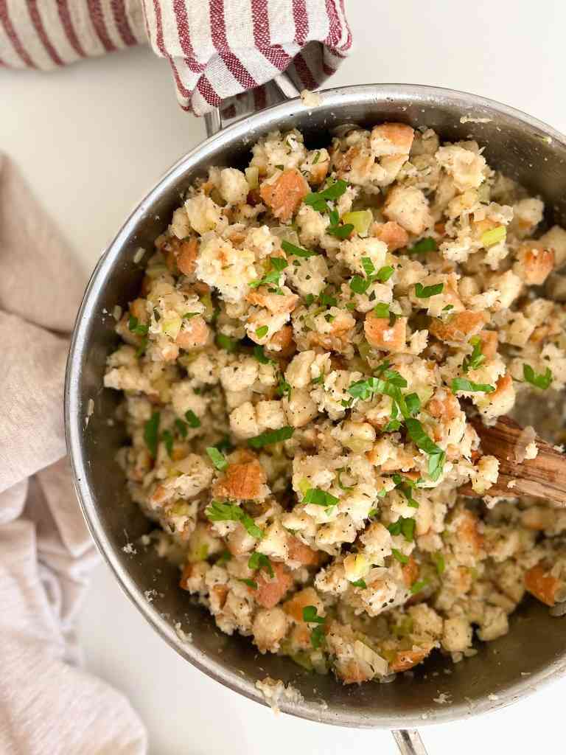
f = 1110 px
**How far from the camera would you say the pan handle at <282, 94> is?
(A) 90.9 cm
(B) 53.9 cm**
B

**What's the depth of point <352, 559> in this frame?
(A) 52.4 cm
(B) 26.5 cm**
A

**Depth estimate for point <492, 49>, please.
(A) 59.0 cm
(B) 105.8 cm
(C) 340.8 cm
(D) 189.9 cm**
A

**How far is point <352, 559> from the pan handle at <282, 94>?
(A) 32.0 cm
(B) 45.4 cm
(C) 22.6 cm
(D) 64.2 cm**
C

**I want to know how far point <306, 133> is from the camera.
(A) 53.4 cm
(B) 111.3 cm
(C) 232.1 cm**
A

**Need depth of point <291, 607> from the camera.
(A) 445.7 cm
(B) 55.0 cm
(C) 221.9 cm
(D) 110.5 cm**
B

